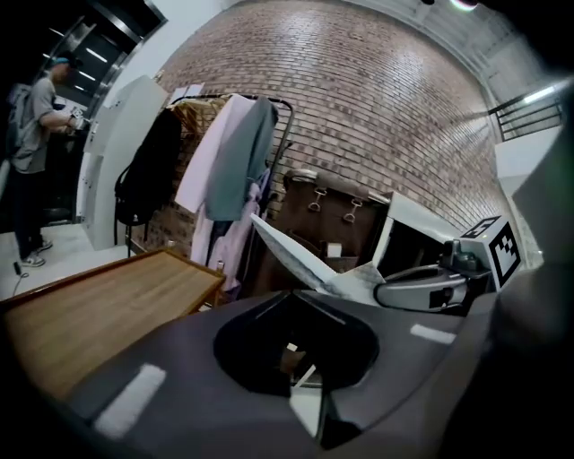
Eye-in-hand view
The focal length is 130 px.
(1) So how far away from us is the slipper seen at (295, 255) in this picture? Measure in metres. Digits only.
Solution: 0.153
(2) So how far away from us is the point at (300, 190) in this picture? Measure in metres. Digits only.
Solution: 0.384
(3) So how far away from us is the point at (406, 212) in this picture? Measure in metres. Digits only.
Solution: 0.336
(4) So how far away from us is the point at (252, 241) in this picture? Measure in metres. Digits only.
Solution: 0.536
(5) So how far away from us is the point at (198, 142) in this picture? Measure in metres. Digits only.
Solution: 0.886
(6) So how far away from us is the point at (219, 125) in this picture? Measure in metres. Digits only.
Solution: 0.404
